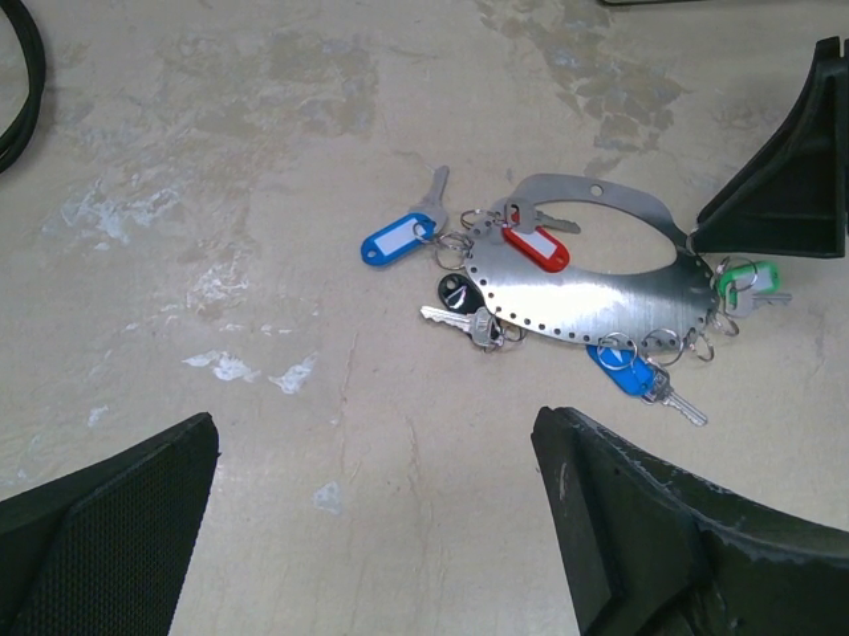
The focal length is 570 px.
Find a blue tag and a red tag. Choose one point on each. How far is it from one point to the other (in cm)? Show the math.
Blue tag: pixel (410, 231), depth ≈ 35.1 cm
Red tag: pixel (535, 244), depth ≈ 36.4 cm
Offset across the image ≈ 8.0 cm
Depth offset = 36.4 − 35.1 = 1.3 cm
Distance = √(offset across the image² + depth offset²) = √(8.0² + 1.3²) = 8.1 cm
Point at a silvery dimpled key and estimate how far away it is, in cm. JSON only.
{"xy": [476, 323], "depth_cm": 34.8}
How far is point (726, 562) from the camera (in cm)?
6.4
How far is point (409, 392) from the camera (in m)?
0.33
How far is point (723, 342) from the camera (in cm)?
36.9
